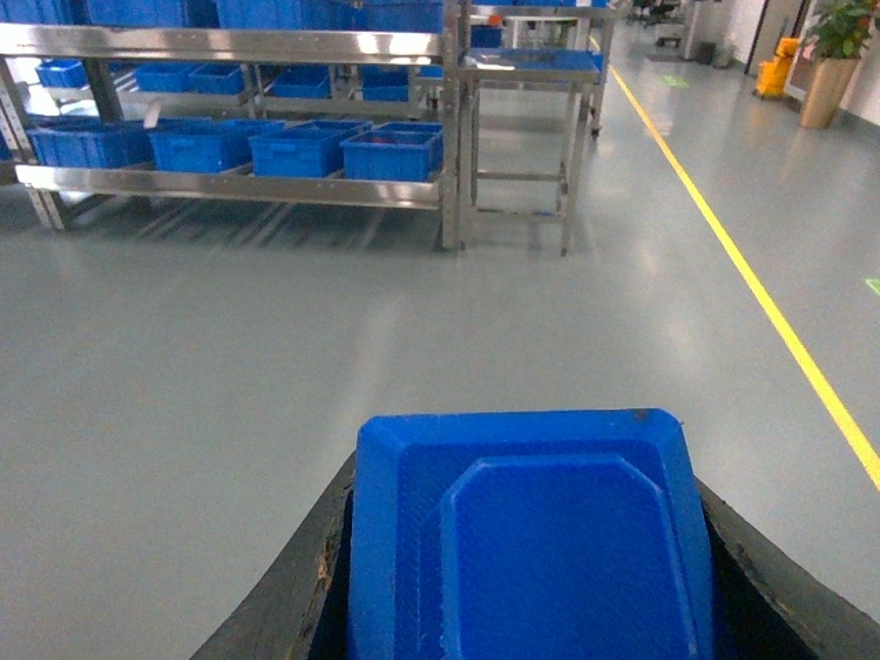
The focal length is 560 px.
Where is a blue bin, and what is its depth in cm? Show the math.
Position in the image: (377, 154)
Edges: (344, 154), (433, 157)
Apparent size = sqrt((433 - 344)^2 + (157 - 154)^2) = 89 px
Actual size: about 35.3 cm
Distance from the camera = focal length * actual size / apparent size = 560 * 35.3 / 89 = 222.1 cm
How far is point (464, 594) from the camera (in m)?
0.063
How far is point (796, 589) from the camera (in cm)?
6.6
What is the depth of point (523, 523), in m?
0.067
